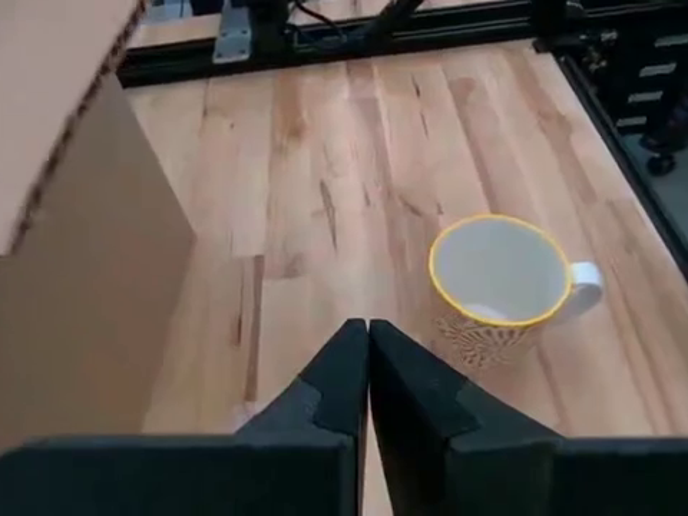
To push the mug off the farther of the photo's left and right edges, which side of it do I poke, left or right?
Right.
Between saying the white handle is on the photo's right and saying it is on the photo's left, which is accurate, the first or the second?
The first.
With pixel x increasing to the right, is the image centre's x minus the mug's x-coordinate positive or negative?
Negative.
